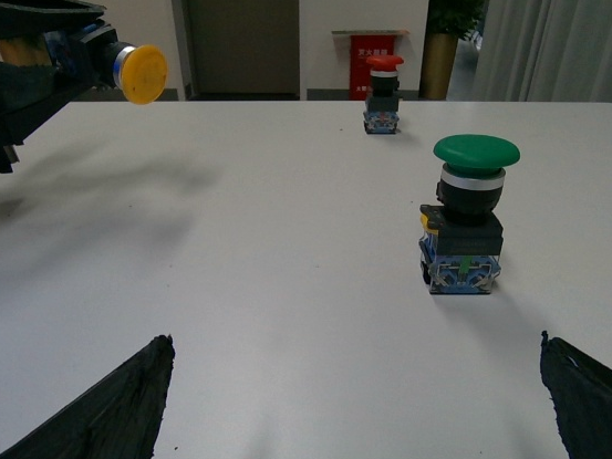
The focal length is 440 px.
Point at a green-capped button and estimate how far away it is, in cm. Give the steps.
Pixel: (472, 156)
Opposite edges: (436, 155), (519, 155)
Apparent size = 519 - 436 = 83 px
Physical size: about 3.8 cm
Depth = focal length * physical size / apparent size = 440 * 3.8 / 83 = 20.1 cm
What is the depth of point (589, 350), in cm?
20.5
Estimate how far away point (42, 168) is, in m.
0.40
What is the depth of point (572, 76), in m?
1.15
